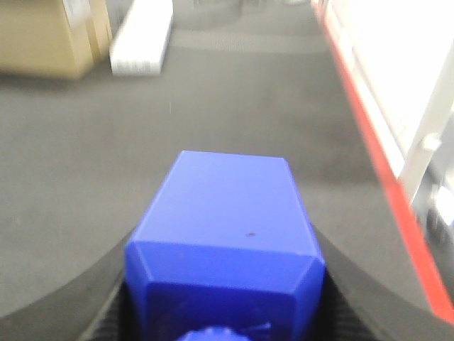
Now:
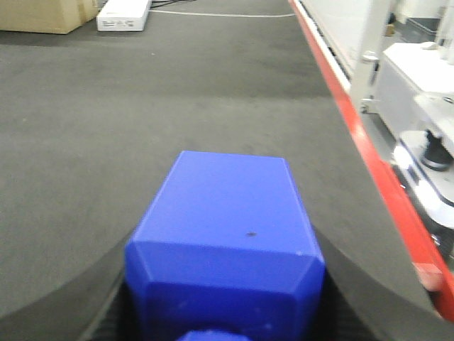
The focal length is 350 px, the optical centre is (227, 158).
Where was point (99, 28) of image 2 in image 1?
[113, 73]
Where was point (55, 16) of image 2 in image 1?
[65, 59]
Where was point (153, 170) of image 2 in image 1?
hidden
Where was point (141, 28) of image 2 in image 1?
[159, 72]
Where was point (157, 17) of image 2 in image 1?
[175, 52]
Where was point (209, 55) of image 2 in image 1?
[233, 109]
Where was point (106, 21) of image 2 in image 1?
[121, 62]
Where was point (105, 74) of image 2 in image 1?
[115, 141]
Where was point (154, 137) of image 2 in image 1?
hidden
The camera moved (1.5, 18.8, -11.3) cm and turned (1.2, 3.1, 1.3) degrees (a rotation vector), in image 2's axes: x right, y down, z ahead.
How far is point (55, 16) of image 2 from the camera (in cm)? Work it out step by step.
Same point in image 1: (65, 59)
Lens distortion: small
Corrected for the turn = (65, 59) rotated by (-1.2, -3.1, -1.3) degrees = (40, 68)
Shift in y = 68 − 16 = 52 px
Pixels from centre = 68 − 158 = -90 px
Depth = (focal length × move down − pixels from centre × move ahead) ÷ shift = (350 × 18.8 − (-90) × (-11.3)) ÷ 52 = (6580 − 1017) ÷ 52 = 5563 ÷ 52 = 107.0 cm
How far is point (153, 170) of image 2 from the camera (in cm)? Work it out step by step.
Same point in image 1: hidden, so can't triangulate
Depth ≈ 54.8 cm
